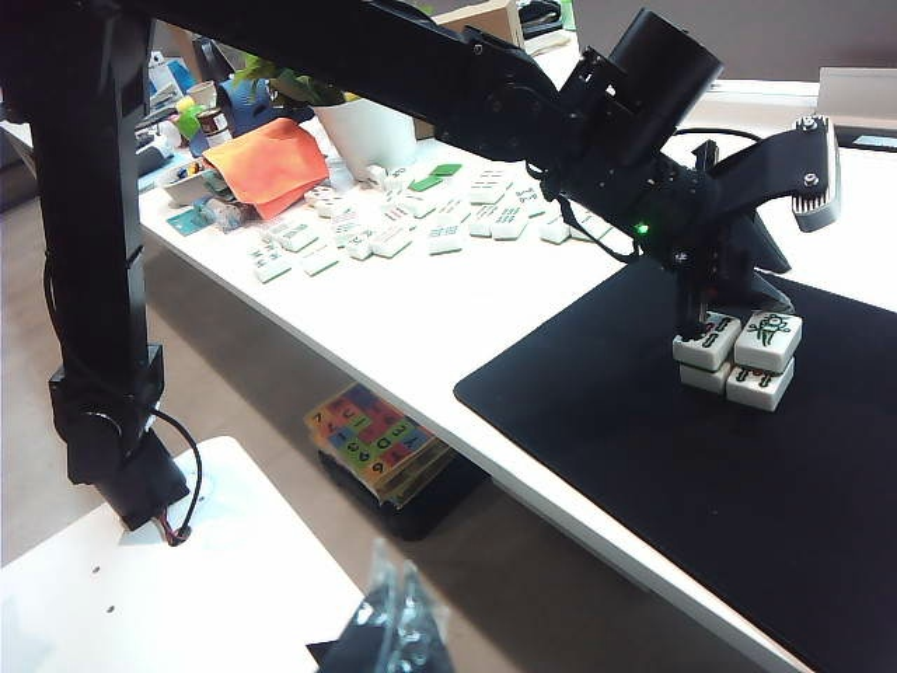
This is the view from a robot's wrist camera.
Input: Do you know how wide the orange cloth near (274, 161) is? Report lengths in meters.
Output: 0.159 meters.
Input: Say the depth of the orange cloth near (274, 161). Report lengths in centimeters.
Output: 101.4 centimeters.
